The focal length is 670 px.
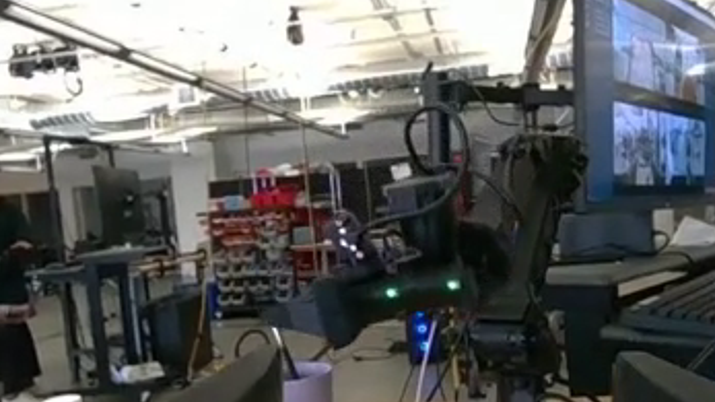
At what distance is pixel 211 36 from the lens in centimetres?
486.2

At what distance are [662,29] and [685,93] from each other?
0.481 ft

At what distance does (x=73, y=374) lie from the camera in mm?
3657

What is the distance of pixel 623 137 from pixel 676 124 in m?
0.225

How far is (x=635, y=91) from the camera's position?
1.040 m

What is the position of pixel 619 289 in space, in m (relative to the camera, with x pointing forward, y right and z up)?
(0.957, 0.386, -0.131)

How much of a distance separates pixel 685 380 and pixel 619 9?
1.023 m

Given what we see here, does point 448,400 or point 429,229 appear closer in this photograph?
point 429,229

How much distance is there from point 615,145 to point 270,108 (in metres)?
4.159

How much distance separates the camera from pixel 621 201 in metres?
0.993

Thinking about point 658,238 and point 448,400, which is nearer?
point 448,400

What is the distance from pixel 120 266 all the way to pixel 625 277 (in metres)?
3.329

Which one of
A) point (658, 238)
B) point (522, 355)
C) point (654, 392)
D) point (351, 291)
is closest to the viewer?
point (654, 392)

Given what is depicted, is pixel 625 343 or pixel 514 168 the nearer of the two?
pixel 514 168

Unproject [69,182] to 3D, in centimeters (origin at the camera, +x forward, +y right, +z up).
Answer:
(469.1, -197.4, 11.6)

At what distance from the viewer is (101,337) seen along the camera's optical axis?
11.956 ft

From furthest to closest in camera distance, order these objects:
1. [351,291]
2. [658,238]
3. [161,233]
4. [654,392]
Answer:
1. [161,233]
2. [658,238]
3. [351,291]
4. [654,392]

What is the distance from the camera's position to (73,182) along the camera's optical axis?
15.394ft

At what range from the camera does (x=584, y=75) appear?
0.916 meters

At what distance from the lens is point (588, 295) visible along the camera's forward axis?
91.5 cm

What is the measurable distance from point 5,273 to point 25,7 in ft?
5.282

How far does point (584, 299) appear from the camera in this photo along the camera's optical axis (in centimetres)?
91.7

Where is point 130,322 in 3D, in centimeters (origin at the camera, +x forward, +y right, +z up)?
(374.2, -126.3, -68.5)
